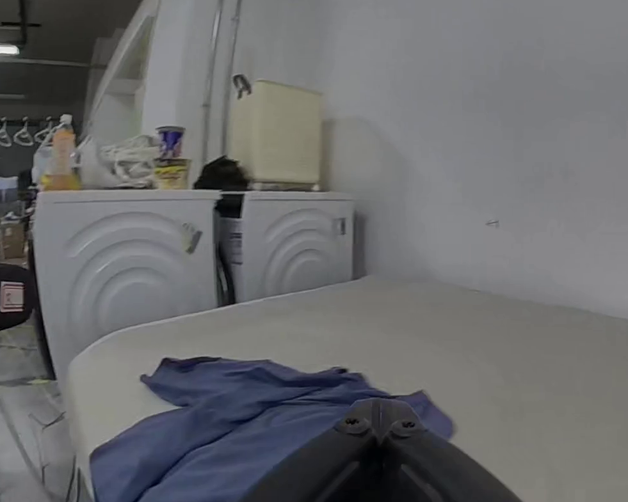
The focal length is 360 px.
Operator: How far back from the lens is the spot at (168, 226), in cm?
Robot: 105.8 cm.
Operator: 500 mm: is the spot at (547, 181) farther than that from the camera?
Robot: yep
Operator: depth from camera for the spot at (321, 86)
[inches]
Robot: I'd say 75.3 in.
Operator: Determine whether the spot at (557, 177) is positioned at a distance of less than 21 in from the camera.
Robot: nope
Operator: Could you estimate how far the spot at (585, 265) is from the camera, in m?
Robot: Estimated at 0.957 m.
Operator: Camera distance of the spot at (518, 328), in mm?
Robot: It's 791 mm away.
